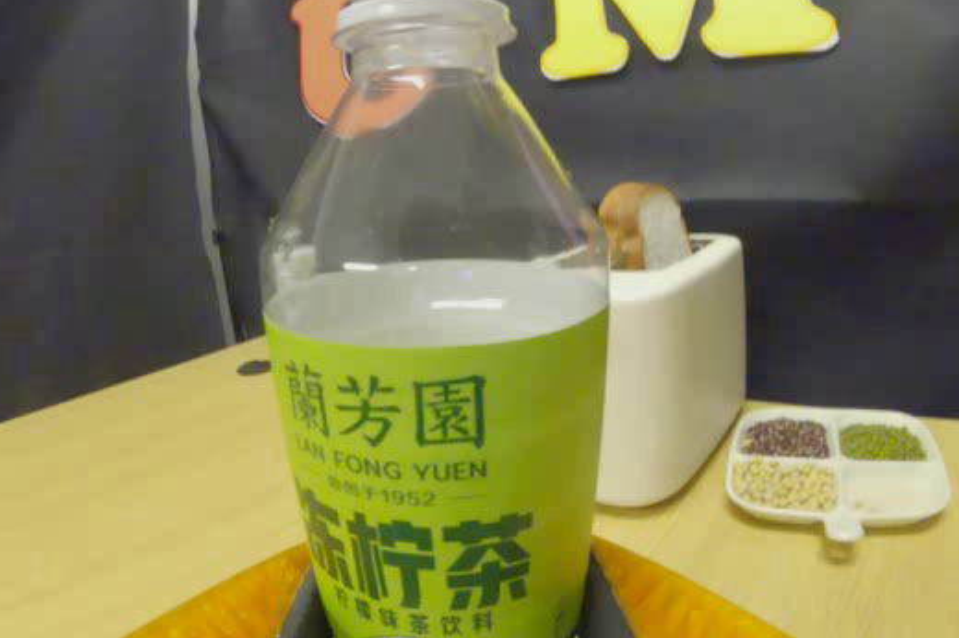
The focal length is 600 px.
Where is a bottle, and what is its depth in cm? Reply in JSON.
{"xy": [438, 238], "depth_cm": 8.5}
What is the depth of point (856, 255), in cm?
47.0
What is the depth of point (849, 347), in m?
0.49
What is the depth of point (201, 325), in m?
1.13
